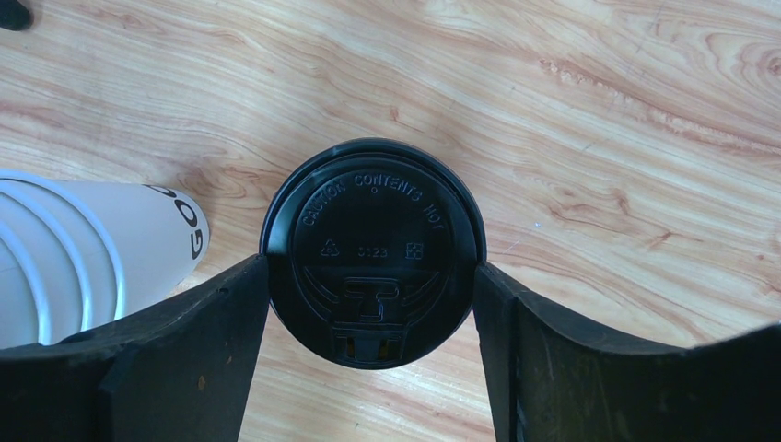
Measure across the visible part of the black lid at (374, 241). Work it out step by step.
Actual size: about 8.3 cm
Endpoints: (338, 363), (403, 144)
Apparent size = sqrt((403 - 338)^2 + (363 - 144)^2) = 228 px
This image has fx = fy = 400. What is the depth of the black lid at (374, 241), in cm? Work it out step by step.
Distance = focal length * actual size / apparent size = 400 * 8.3 / 228 = 14.6 cm
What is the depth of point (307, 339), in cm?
14.4
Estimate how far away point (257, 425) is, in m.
0.284
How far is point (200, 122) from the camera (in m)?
0.253
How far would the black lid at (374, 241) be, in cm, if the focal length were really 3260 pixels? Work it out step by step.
Distance = focal length * actual size / apparent size = 3260 * 8.3 / 228 = 118.7 cm
